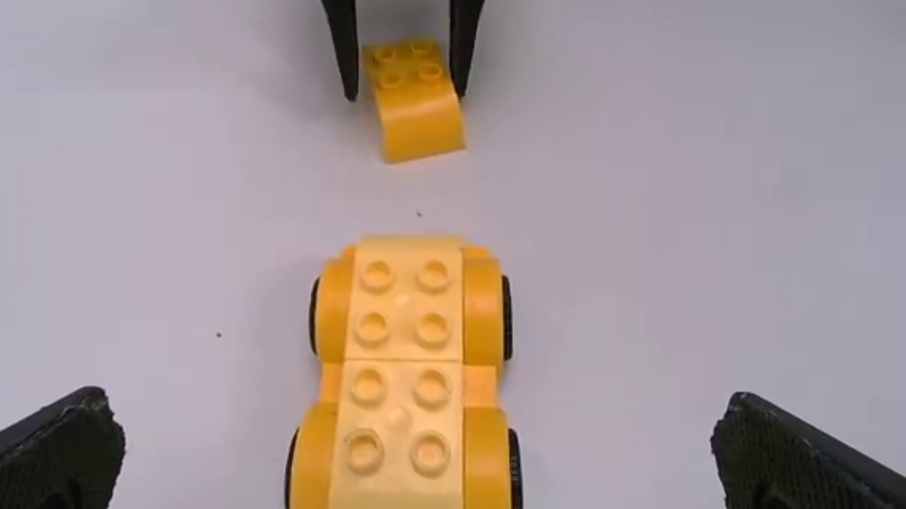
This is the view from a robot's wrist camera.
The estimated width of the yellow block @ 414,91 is 3.0 centimeters.
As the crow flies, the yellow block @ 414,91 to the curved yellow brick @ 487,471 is 14.6 centimeters.
